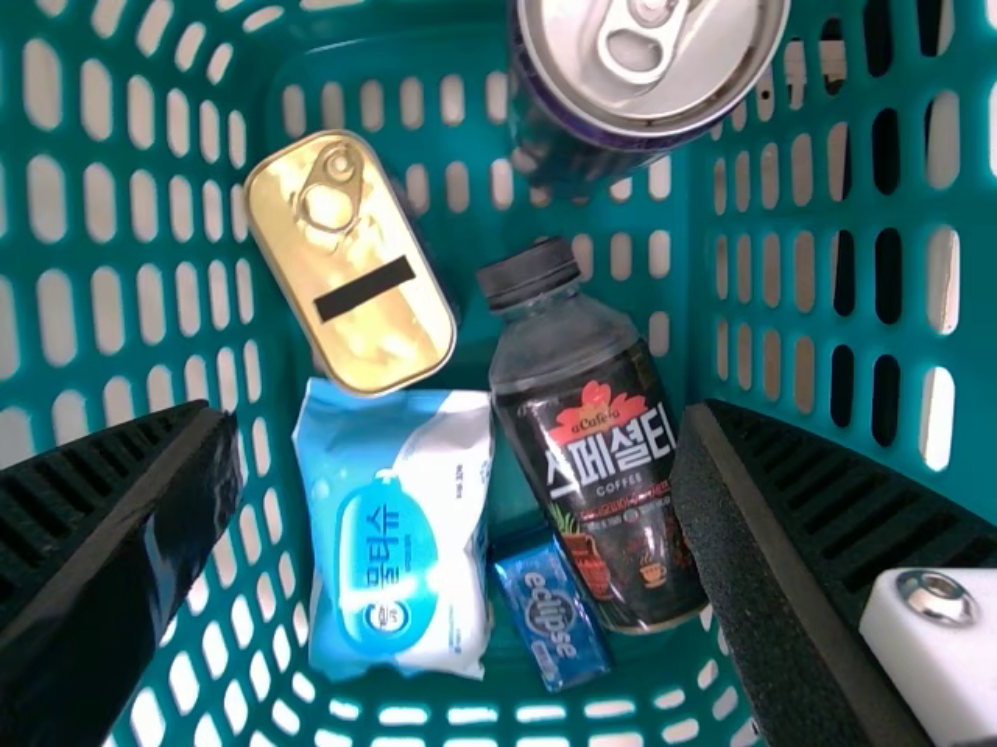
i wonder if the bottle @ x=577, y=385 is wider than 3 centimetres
yes
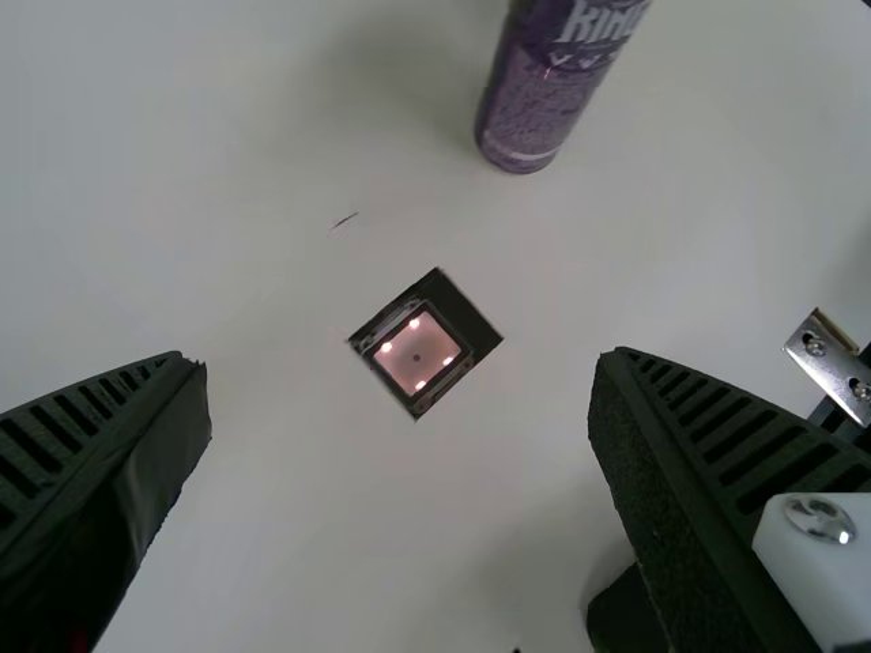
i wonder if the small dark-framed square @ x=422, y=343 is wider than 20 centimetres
no
